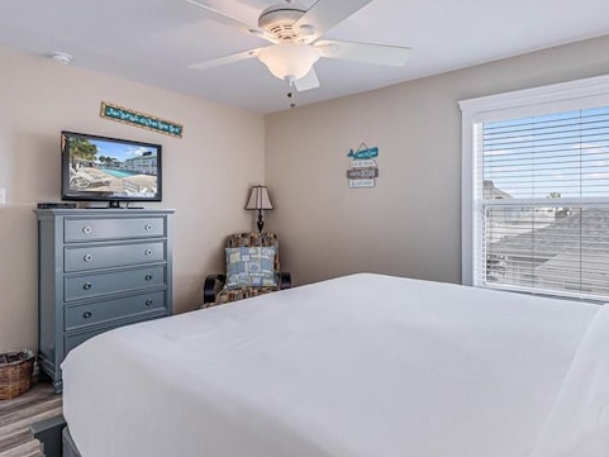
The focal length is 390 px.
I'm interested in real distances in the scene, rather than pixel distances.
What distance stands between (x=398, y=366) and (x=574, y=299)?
225 centimetres

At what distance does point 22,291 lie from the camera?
3063 millimetres

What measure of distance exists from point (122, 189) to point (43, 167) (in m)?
0.57

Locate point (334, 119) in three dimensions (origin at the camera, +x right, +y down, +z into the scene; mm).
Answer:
(319, -1130, 4030)

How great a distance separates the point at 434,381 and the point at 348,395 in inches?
10.1

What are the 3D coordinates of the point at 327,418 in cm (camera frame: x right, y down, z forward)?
(5, 43, 90)

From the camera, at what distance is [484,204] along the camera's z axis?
3.14 m

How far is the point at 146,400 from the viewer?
113 centimetres

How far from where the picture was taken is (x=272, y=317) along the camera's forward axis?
1.74m

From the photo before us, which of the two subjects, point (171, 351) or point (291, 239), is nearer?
point (171, 351)

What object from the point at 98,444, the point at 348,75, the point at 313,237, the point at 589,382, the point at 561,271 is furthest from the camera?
the point at 313,237

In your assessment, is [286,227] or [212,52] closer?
[212,52]

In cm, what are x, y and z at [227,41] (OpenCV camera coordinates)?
(-52, -128, 266)

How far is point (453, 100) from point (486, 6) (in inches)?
42.4

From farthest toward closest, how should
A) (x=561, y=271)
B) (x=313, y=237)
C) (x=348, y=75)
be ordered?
(x=313, y=237) > (x=348, y=75) > (x=561, y=271)

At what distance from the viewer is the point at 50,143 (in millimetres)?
3178

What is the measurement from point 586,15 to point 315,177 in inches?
103

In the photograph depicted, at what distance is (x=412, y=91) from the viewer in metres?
3.45

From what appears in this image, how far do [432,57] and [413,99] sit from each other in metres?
0.55

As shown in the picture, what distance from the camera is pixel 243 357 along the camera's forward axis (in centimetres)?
128

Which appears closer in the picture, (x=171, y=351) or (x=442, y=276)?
(x=171, y=351)

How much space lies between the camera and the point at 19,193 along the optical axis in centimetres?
305

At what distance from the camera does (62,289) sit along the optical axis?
2.86m
